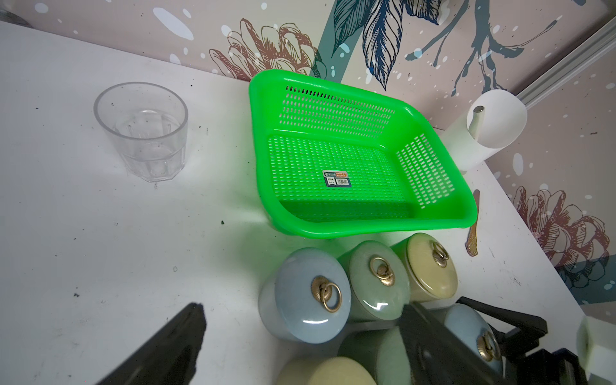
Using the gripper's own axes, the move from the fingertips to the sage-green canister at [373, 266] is 7.5 cm to the right, 8.8 cm down and 11.0 cm forward.
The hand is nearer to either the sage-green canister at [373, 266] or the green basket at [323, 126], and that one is the sage-green canister.
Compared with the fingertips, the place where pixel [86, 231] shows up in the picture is higher.
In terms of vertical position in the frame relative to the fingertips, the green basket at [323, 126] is further up.
